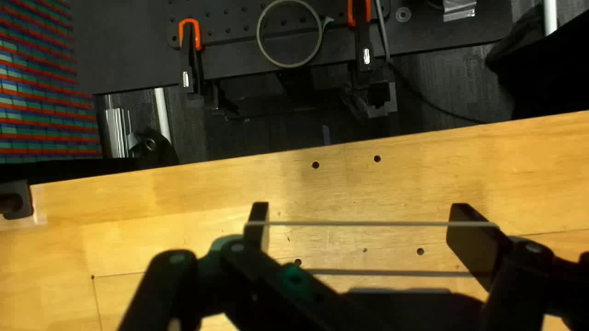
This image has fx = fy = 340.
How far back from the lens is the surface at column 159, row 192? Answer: 47.2 centimeters, roughly.
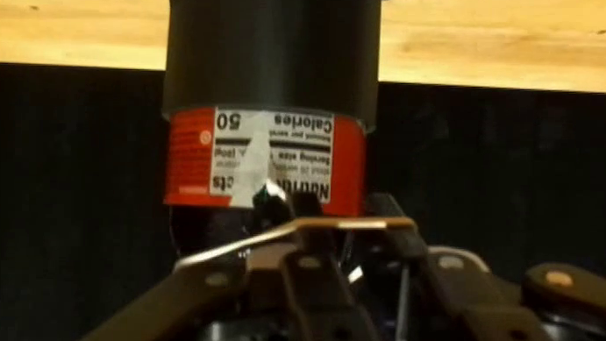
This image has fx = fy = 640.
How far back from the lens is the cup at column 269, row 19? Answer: 20.7 centimeters, roughly.
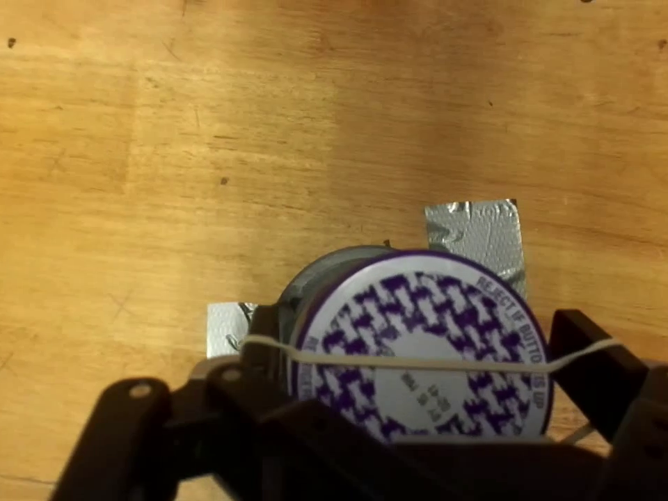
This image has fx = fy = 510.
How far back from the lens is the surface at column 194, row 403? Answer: 11.2 centimeters, roughly.
